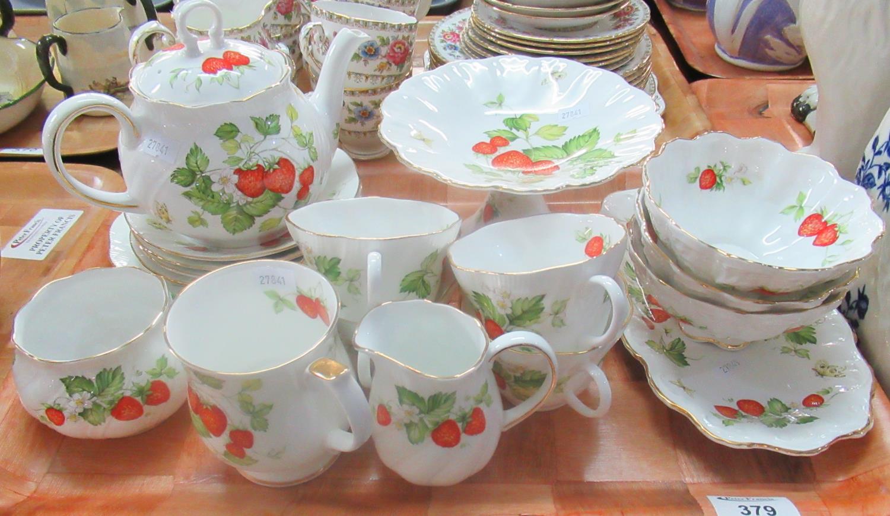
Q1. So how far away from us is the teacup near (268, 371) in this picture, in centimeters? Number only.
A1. 39.3

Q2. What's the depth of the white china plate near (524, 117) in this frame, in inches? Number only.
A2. 22.6

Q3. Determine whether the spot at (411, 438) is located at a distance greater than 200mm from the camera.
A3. Yes.

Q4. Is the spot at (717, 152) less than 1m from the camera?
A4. Yes.

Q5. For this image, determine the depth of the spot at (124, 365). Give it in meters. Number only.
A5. 0.444

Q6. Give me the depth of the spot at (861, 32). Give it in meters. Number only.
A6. 0.530

